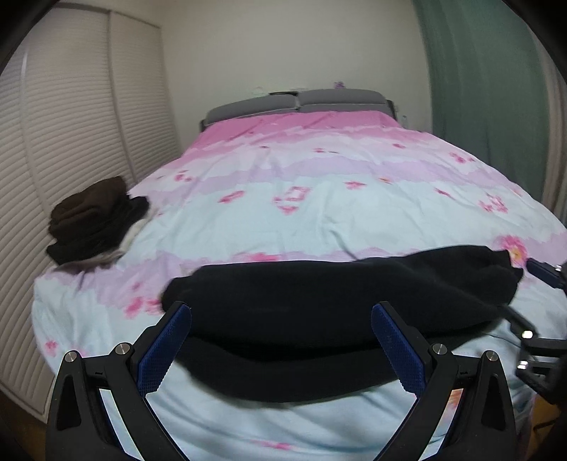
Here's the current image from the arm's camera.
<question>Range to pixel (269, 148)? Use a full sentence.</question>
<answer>From the lens, pixel (269, 148) is about 85.8 centimetres away.</answer>
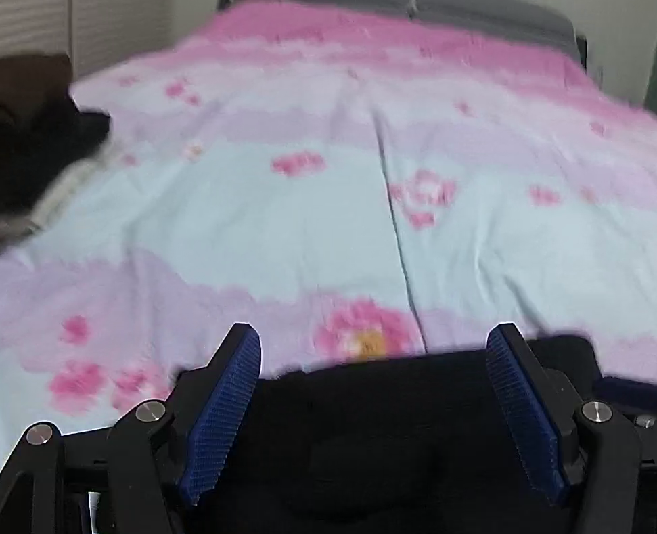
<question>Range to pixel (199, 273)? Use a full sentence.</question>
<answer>From the lens, pixel (199, 273) is about 33.9 centimetres away.</answer>
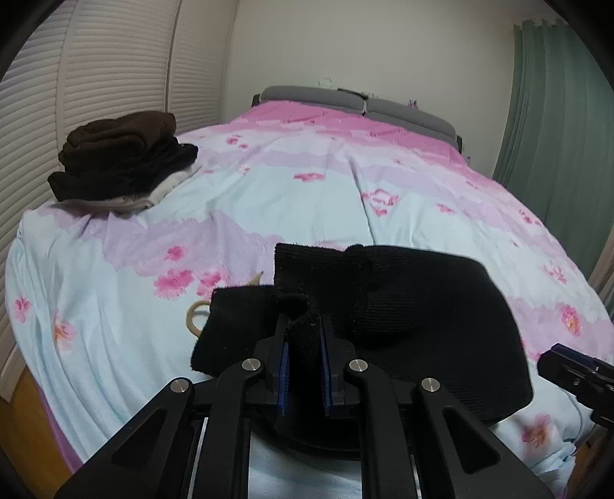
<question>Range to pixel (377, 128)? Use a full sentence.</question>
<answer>From the lens, pixel (377, 128) is about 132.3 centimetres away.</answer>
